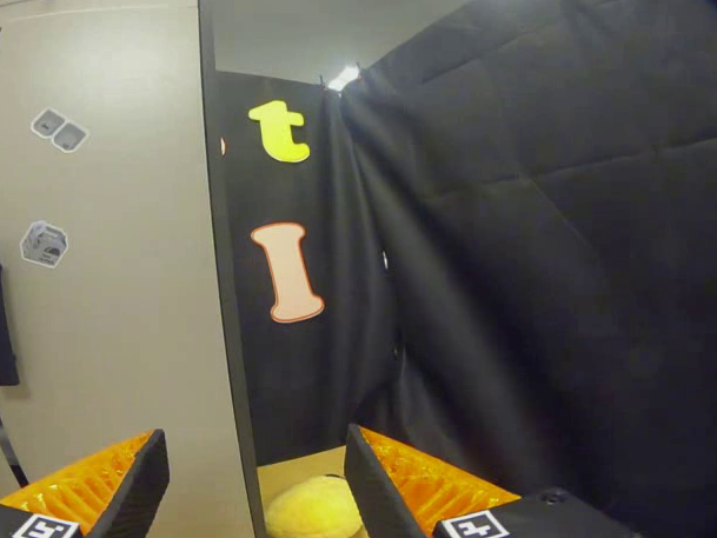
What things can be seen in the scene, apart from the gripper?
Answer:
Dark curtains, two letter cutouts, a pale panel with stickers, a rounded yellow object, a bright light
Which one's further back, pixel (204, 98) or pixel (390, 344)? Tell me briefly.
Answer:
Pixel (390, 344) is deeper.
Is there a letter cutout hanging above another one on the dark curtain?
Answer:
Yes, one letter cutout is above another on the dark curtain.
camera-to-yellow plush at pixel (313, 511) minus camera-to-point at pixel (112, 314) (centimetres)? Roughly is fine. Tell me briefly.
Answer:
By about 24 cm.
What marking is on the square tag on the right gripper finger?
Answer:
It has a white plus-like shape inside a dark square with a white border.
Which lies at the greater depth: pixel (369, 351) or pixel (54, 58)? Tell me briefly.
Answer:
It's pixel (369, 351).
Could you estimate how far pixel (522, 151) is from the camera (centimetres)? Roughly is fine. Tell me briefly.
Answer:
79 cm.
